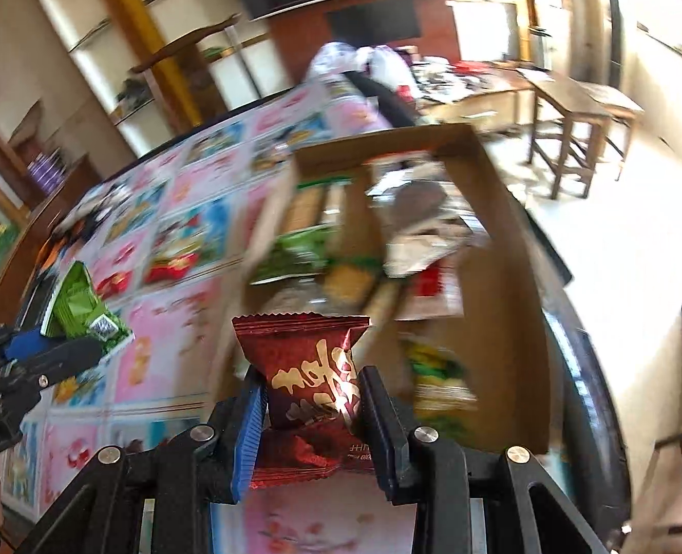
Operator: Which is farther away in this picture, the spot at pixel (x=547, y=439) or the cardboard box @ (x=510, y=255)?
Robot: the cardboard box @ (x=510, y=255)
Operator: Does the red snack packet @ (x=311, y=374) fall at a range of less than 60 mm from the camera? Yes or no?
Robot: no
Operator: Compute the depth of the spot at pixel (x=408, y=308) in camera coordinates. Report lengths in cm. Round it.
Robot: 21 cm
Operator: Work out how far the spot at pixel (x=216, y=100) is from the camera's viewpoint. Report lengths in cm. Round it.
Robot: 102 cm
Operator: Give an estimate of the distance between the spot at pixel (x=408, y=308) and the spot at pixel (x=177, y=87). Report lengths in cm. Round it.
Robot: 167 cm
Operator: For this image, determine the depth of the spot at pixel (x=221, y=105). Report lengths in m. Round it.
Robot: 1.03 m
